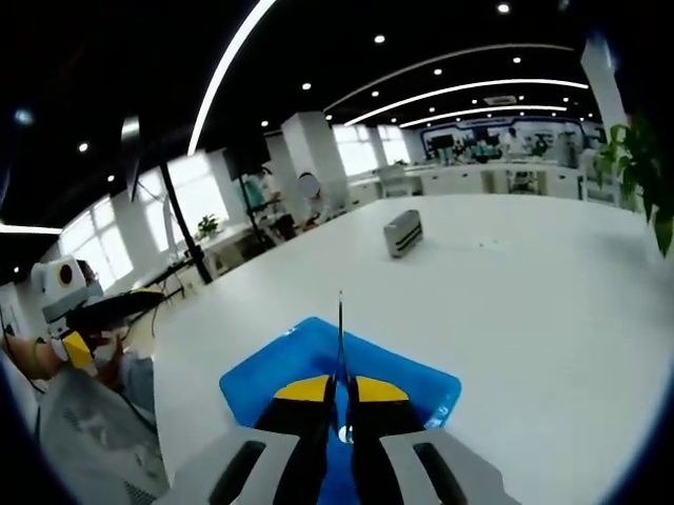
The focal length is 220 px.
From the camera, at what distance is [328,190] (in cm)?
232.6

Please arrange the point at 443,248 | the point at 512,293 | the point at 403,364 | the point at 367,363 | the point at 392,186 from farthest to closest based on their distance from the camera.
1. the point at 392,186
2. the point at 443,248
3. the point at 512,293
4. the point at 367,363
5. the point at 403,364

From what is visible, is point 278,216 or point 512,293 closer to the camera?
point 512,293

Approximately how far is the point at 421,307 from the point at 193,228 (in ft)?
13.743

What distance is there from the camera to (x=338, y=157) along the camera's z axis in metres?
3.980

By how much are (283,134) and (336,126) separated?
1.718m

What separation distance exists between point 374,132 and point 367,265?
6.545m

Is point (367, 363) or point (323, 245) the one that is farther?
point (323, 245)

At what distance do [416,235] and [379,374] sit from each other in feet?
1.155

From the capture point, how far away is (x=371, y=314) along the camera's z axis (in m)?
0.294

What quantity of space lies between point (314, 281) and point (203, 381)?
0.913 ft

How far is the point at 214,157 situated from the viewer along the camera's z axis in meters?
3.390

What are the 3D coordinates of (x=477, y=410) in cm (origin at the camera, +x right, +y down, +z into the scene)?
(11.0, 11.3, 12.6)

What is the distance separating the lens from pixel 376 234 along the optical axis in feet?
2.010

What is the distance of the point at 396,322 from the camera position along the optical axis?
0.864 ft

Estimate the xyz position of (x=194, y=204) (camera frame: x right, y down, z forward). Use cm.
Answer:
(-264.6, -118.9, 328.7)

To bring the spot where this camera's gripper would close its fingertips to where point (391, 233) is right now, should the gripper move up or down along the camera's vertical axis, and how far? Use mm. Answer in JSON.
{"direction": "up", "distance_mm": 132}

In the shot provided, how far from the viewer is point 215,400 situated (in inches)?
8.06

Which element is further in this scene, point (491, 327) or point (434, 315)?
point (434, 315)

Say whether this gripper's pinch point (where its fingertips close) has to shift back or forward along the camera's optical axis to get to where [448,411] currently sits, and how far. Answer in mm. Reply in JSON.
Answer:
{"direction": "back", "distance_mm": 29}

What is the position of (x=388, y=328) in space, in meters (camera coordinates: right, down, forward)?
(0.058, 0.071, 0.258)

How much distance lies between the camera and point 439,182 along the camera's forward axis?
2.286 metres

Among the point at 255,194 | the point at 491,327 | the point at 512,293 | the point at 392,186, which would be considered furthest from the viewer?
the point at 392,186

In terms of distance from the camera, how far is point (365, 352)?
0.565 feet

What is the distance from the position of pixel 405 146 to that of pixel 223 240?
20.630ft

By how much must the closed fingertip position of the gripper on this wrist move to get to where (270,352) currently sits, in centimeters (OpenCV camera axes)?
(-7.3, 2.0, 7.5)

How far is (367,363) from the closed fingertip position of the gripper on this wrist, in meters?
0.056
